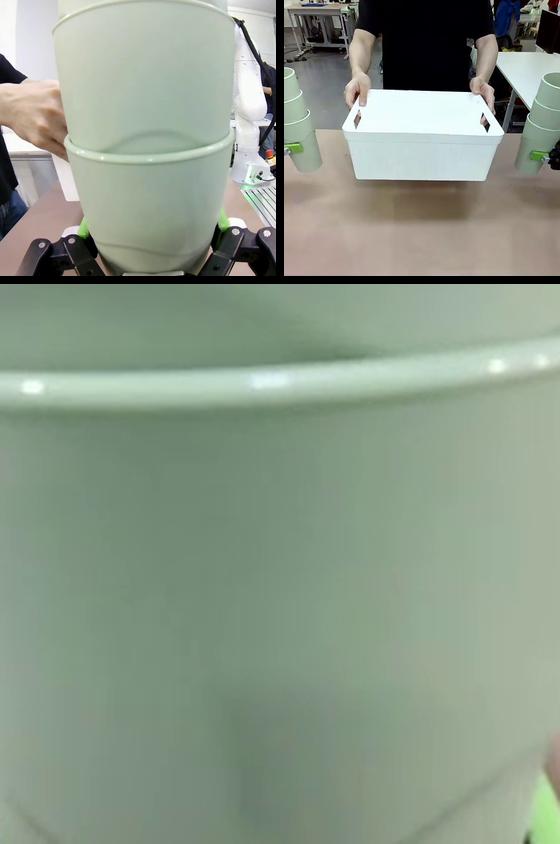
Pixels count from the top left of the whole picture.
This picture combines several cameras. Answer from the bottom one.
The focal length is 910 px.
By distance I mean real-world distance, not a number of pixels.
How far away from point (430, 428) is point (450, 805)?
1.50 inches

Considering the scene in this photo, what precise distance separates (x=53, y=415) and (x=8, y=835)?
5.0 cm

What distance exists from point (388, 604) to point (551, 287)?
0.028 m

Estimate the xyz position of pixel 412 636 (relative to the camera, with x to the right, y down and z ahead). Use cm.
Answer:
(1.0, 0.6, 7.0)

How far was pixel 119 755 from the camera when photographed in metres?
0.074

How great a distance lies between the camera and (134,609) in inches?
2.63

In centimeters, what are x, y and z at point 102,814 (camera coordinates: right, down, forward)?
(-1.6, 2.3, 7.8)

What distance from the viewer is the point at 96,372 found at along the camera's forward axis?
0.202ft

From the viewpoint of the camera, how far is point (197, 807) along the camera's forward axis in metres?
0.075

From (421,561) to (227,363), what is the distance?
0.021 m

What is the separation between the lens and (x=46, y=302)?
0.197 feet

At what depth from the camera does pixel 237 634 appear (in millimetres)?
67

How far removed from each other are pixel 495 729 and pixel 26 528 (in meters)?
0.045

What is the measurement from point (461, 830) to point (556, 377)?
0.044 metres

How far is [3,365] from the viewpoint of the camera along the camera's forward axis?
6.3cm

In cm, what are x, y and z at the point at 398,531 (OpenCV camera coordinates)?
(0.9, -0.2, 6.5)

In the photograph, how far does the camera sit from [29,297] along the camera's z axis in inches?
2.37

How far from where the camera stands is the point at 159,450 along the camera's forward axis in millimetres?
60
